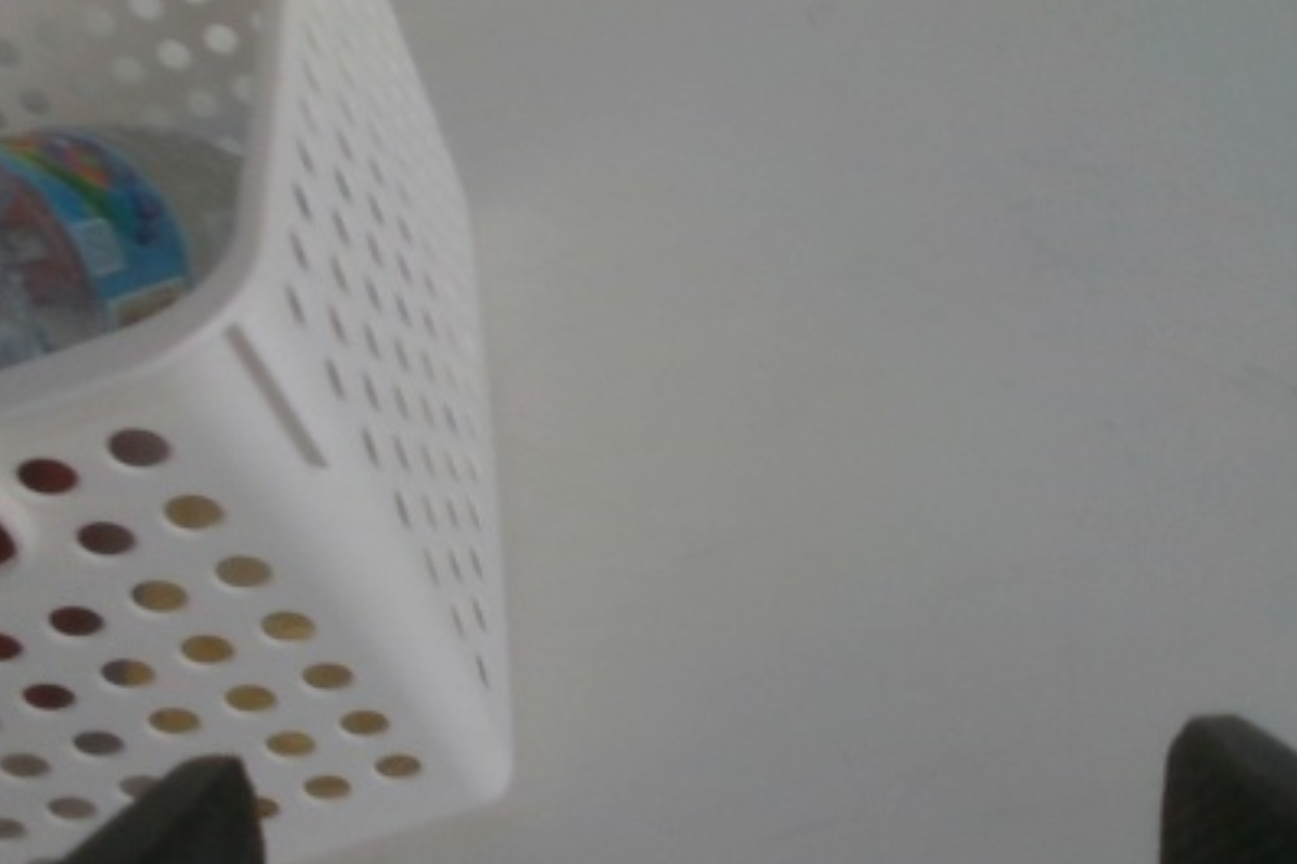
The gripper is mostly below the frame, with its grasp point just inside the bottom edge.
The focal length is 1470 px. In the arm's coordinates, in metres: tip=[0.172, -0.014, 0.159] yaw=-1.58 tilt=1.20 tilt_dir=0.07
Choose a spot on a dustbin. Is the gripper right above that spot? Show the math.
Dustbin: at (373, 370)
Going straight down, the gripper lands: below the picture
Offset right in the picture ≈ -0.073 m
Offset up in the picture ≈ 0.150 m
Picture right, in the arm's axes = (cos(yaw), sin(yaw)) = (cos(-1.58), sin(-1.58)) = (-0.009, -1.000)
Picture up, in the arm's axes = (-sin(yaw), cos(yaw)) = (1.000, -0.009)
Move = offset right * picture right + offset up * picture up = -0.073 * (-0.009, -1.000) + 0.150 * (1.000, -0.009) = (0.151, 0.072) m
New position = tip + move = (0.172, -0.014) + (0.151, 0.072) = (0.323, 0.058) m
Distance to move = sqrt(0.151^2 + 0.072^2) = 0.167 m
Lined up (within 0.02 m)? 0.167 >= 0.02, so no
